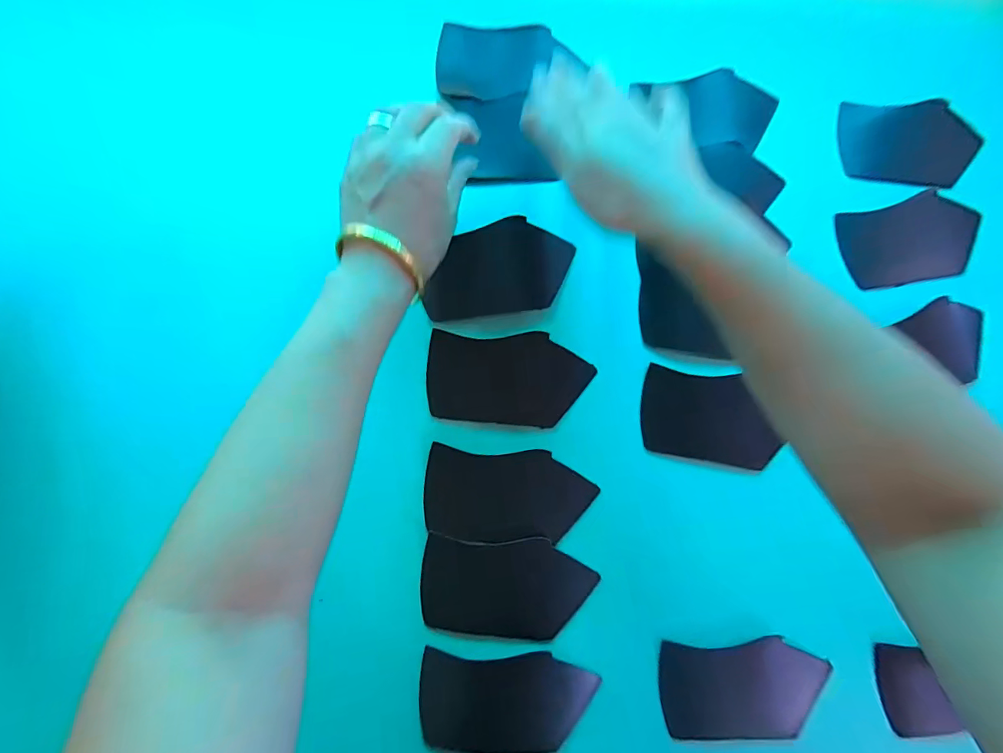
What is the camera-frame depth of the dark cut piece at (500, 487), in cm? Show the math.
Opposite edges: (423, 486), (596, 498)
Real size parallel to the image plane ≈ 13.4 cm
Size in pixels = sqrt((596 - 423)^2 + (498 - 486)^2) = 173 px
Focal length ≈ 490 px
Distance from the camera = focal length * real size / size in pixels = 490 * 13.4 / 173 = 38.0 cm
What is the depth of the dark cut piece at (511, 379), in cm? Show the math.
Opposite edges: (427, 370), (596, 373)
Real size parallel to the image plane ≈ 13.6 cm
Size in pixels = sqrt((596 - 427)^2 + (373 - 370)^2) = 169 px
Distance from the camera = focal length * real size / size in pixels = 490 * 13.6 / 169 = 39.4 cm
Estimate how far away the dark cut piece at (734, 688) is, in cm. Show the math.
Opposite edges: (657, 678), (829, 678)
Real size parallel to the image plane ≈ 13.0 cm
Size in pixels = 829 - 657 = 172 px
Distance from the camera = focal length * real size / size in pixels = 490 * 13.0 / 172 = 37.0 cm
